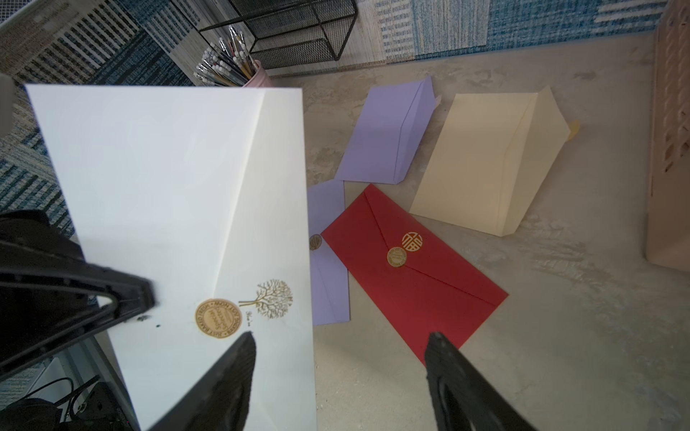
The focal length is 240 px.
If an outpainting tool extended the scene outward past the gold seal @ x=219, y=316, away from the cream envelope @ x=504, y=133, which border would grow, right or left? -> Left
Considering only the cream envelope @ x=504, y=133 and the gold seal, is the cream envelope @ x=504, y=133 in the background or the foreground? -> The background
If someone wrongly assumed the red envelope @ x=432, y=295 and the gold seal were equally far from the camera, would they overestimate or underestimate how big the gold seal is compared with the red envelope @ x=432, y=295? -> Overestimate
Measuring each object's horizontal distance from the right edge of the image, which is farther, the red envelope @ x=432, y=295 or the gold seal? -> The gold seal
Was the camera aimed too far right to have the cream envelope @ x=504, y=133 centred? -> No
